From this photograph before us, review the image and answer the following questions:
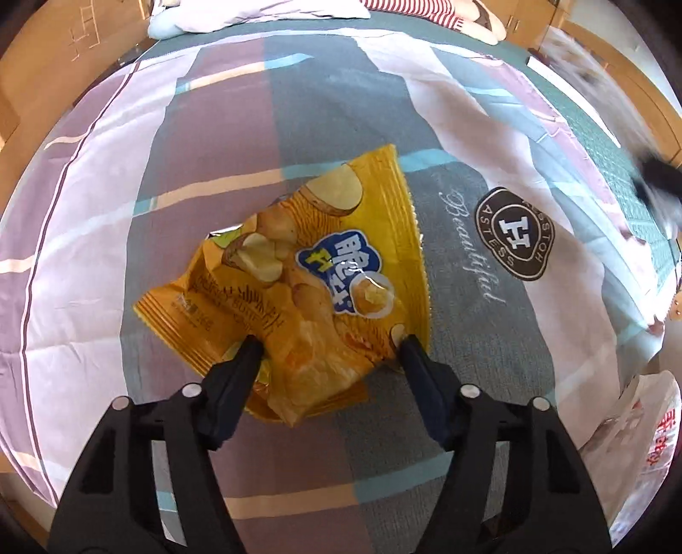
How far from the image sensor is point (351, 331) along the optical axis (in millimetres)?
104

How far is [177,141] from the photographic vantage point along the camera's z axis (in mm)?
182

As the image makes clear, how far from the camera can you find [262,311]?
0.345 ft

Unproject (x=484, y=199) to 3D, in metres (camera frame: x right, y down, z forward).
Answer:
(0.123, -0.059, 0.176)

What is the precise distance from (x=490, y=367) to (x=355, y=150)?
0.177 m

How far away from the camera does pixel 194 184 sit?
0.534 feet

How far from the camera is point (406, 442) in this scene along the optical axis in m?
0.111

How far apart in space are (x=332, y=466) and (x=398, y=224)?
119 mm

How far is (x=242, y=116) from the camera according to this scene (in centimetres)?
19.5

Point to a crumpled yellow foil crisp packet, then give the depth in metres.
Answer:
(299, 284), 0.106 metres

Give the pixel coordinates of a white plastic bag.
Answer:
(640, 430)

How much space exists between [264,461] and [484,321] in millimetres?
146

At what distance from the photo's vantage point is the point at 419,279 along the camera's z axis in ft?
0.348

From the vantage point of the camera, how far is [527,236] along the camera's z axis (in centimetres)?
16.7

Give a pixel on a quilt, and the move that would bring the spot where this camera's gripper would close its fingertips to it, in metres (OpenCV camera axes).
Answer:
(128, 214), offset (-0.151, -0.080, 0.020)

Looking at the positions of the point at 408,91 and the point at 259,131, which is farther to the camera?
the point at 408,91

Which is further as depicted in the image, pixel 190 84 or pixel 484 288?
pixel 190 84

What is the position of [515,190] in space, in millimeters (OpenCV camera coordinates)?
(168, -76, 185)

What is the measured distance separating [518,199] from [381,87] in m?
0.183

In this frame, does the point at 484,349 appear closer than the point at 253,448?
No
